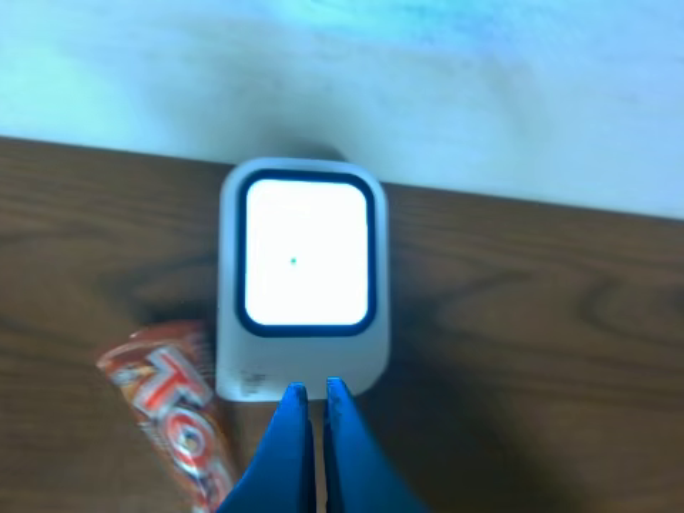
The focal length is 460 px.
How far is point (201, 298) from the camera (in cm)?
29.3
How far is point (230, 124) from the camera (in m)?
0.30
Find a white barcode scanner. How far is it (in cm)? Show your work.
Position in the image: (302, 213)
Edge pixels: (218, 280), (388, 280)
Apparent span = 388 - 218 = 170 px
Actual span ~ 8.6 cm
Depth = focal length * actual span / apparent span = 460 * 8.6 / 170 = 23.3 cm
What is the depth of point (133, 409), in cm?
25.8
